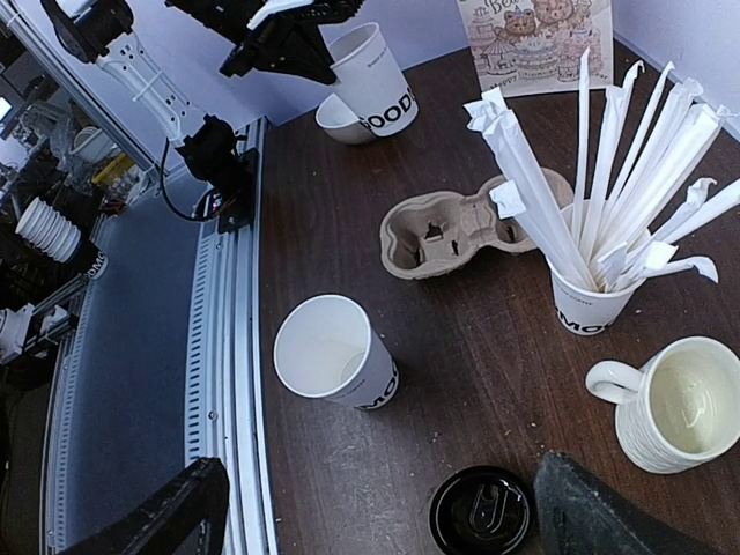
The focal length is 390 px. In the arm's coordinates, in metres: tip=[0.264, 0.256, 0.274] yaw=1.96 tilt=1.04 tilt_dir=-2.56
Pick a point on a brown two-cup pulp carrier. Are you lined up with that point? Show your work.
Brown two-cup pulp carrier: at (433, 231)
Going straight down, the gripper lands at: (477, 495)
Gap right in the picture ≈ -0.016 m
Gap up in the picture ≈ 0.287 m
Picture right, in the arm's axes = (cos(yaw), sin(yaw)) = (cos(1.96), sin(1.96)) = (-0.379, 0.925)
Picture up, in the arm's axes = (-sin(yaw), cos(yaw)) = (-0.925, -0.379)
Move = gap right × picture right + gap up × picture up = -0.016 × (-0.379, 0.925) + 0.287 × (-0.925, -0.379) = (-0.259, -0.124) m
New position = tip + move = (0.264, 0.256) + (-0.259, -0.124) = (0.005, 0.132) m
Length of the move = √((-0.259)² + (-0.124)²) = 0.287 m
Lined up (within 0.02 m)? 0.287 ≥ 0.02, so no
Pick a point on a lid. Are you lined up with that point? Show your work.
Lid: at (481, 515)
Going straight down, the gripper lands at: (477, 495)
Gap right in the picture ≈ 0.002 m
Gap up in the picture ≈ -0.017 m
Picture right, in the arm's axes = (cos(yaw), sin(yaw)) = (cos(1.96), sin(1.96)) = (-0.379, 0.925)
Picture up, in the arm's axes = (-sin(yaw), cos(yaw)) = (-0.925, -0.379)
Move = gap right × picture right + gap up × picture up = 0.002 × (-0.379, 0.925) + (-0.017) × (-0.925, -0.379) = (0.015, 0.008) m
New position = tip + move = (0.264, 0.256) + (0.015, 0.008) = (0.279, 0.264) m
Length of the move = √(0.015² + 0.008²) = 0.017 m
Lined up (within 0.02 m)? 0.017 < 0.02, so yes
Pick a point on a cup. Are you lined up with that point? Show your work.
Cup: at (676, 416)
Going straight down, the gripper lands at: (477, 495)
Gap right in the picture ≈ 0.188 m
Gap up in the picture ≈ 0.033 m
Picture right, in the arm's axes = (cos(yaw), sin(yaw)) = (cos(1.96), sin(1.96)) = (-0.379, 0.925)
Picture up, in the arm's axes = (-sin(yaw), cos(yaw)) = (-0.925, -0.379)
Move = gap right × picture right + gap up × picture up = 0.188 × (-0.379, 0.925) + 0.033 × (-0.925, -0.379) = (-0.102, 0.161) m
New position = tip + move = (0.264, 0.256) + (-0.102, 0.161) = (0.162, 0.417) m
Length of the move = √((-0.102)² + 0.161²) = 0.191 m
Lined up (within 0.02 m)? 0.191 ≥ 0.02, so no
